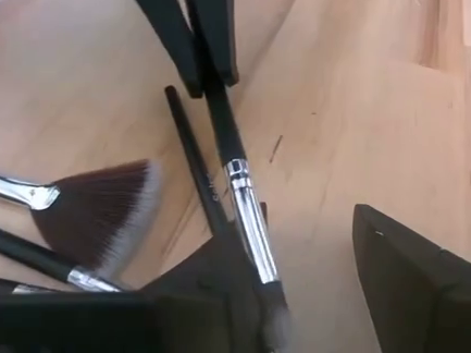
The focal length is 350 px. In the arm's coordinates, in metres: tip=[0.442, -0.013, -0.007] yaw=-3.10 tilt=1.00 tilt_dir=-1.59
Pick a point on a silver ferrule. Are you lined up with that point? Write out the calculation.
Silver ferrule: at (250, 220)
Going straight down, the gripper lands at: (309, 232)
Offset right in the picture ≈ -0.019 m
Offset up in the picture ≈ -0.010 m, after correcting for the viewing angle (in raw pixels, the point is above the landing spot)
Picture right, in the arm's axes = (cos(yaw), sin(yaw)) = (cos(-3.10), sin(-3.10)) = (-0.999, -0.042)
Picture up, in the arm's axes = (-sin(yaw), cos(yaw)) = (0.042, -0.999)
Move = offset right * picture right + offset up * picture up = -0.019 * (-0.999, -0.042) + (-0.010) * (0.042, -0.999) = (0.019, 0.011) m
Goal = tip + move = (0.442, -0.013) + (0.019, 0.011) = (0.461, -0.002) m
Distance to move = sqrt(0.019^2 + 0.011^2) = 0.022 m
Lined up (within 0.02 m)? 0.022 >= 0.02, so no
